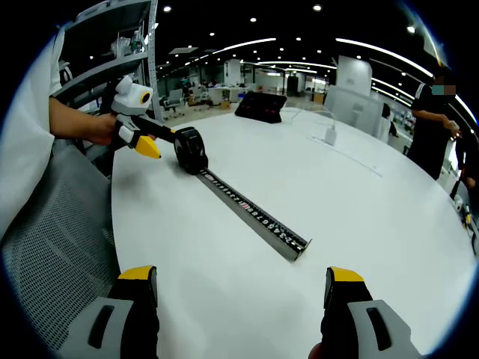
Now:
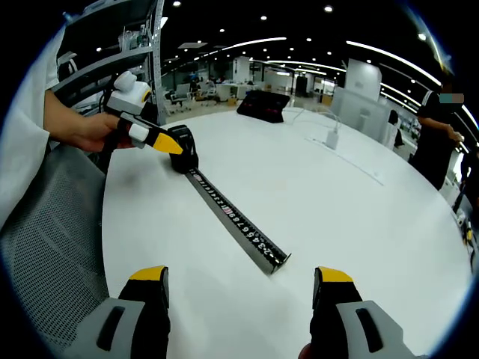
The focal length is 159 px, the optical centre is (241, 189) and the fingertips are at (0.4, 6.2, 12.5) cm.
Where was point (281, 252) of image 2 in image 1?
[301, 239]
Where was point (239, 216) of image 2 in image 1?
[257, 210]
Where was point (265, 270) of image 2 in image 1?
[287, 257]
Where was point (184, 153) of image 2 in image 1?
[194, 154]
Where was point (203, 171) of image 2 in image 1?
[214, 171]
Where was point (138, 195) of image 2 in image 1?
[148, 197]
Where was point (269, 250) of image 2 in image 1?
[290, 239]
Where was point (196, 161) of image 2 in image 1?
[206, 162]
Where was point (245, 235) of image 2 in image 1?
[267, 227]
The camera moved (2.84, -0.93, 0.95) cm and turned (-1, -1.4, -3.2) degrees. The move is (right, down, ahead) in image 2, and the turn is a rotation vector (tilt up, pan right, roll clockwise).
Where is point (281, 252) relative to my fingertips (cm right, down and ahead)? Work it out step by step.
In image 1: (301, 239)
Lens distortion: too large to triangulate
Depth by eye: about 16.7 cm
Right of the camera: about 4.5 cm
Down from the camera: about 7.2 cm
Offset = (right, down, depth) - fingertips = (4.5, 7.2, 16.7) - (0.4, 6.2, 12.5) = (4.1, 1.0, 4.2) cm
Would closing now pinch that exact spot? no
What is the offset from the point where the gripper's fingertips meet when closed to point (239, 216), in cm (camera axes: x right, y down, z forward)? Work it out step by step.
In image 1: (257, 210)
Lens distortion: small
With the camera's turn undone = (257, 210) rotated by (1, 1.4, 3.2) degrees = (260, 208)
Parallax in x = 260 - 239 = 21 px
Pixels from centre = 260 - 241 = 19 px
Depth = (focal length * move right - pixels from centre * move ahead) / parallax = (159 * 2.84 - 19 * 0.95) / 21 = (451.56 - 18.05) / 21 = 433.51 / 21 = 20.6 cm
Right of the camera = (x - centre x) * depth / focal length = (239 - 241) * 20.6 / 159 = -0.3 cm
Down from the camera = (y - centre y) * depth / focal length = (216 - 189) * 20.6 / 159 = 3.5 cm
Offset = (right, down, depth) - fingertips = (-0.3, 3.5, 20.6) - (0.4, 6.2, 12.5) = (-0.7, -2.7, 8.1) cm
Would closing now pinch that exact spot? no
